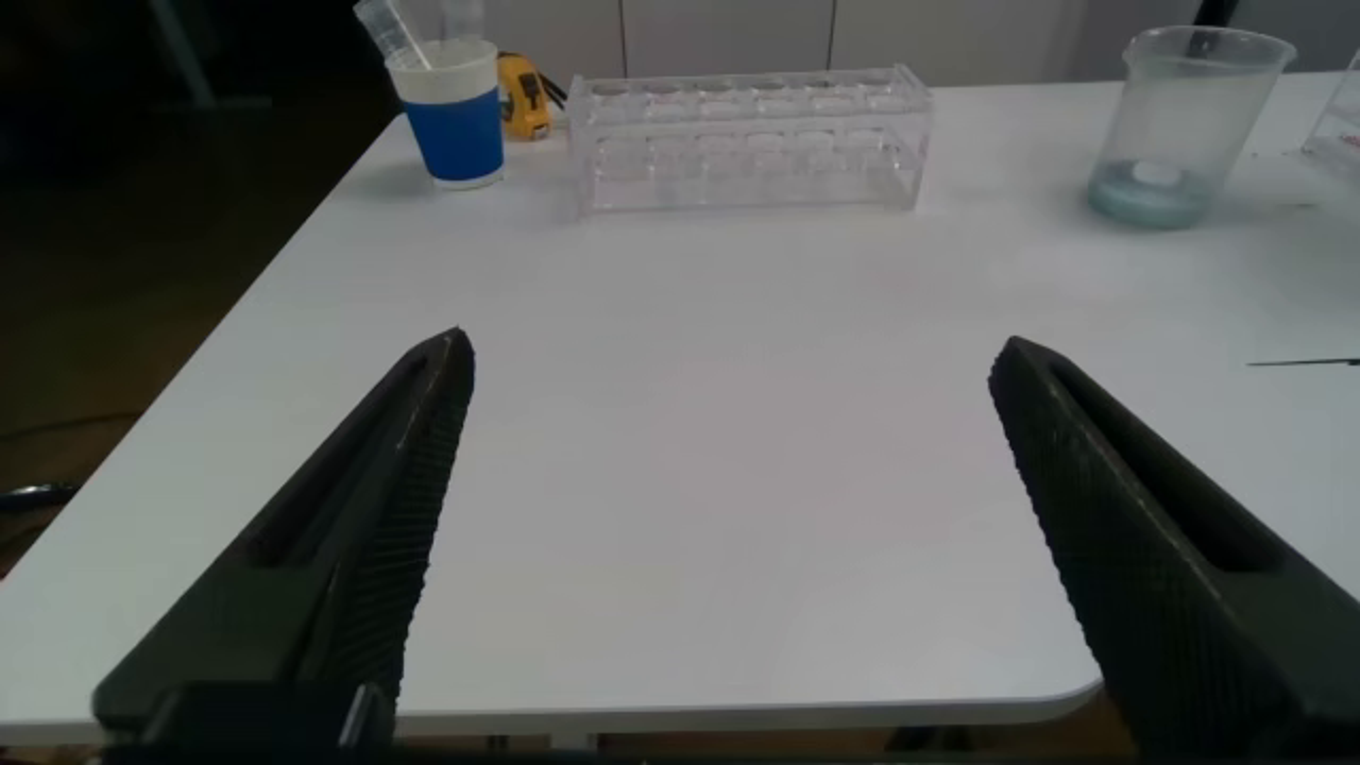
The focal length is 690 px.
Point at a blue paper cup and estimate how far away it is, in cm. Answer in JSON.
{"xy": [451, 94], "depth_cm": 47.4}
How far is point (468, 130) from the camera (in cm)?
49.4
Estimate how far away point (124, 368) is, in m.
1.620
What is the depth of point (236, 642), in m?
0.065
